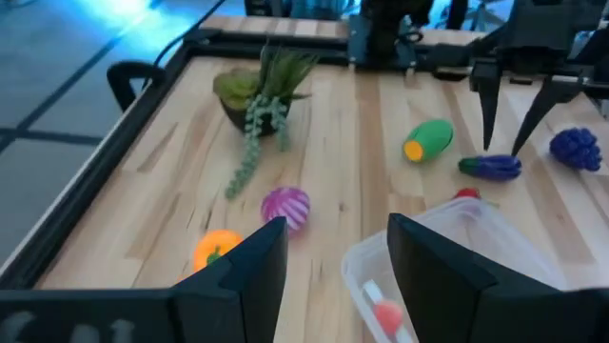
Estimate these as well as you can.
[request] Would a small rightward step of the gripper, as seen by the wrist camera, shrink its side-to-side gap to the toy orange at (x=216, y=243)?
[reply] no
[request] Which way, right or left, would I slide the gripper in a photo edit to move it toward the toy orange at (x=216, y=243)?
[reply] left
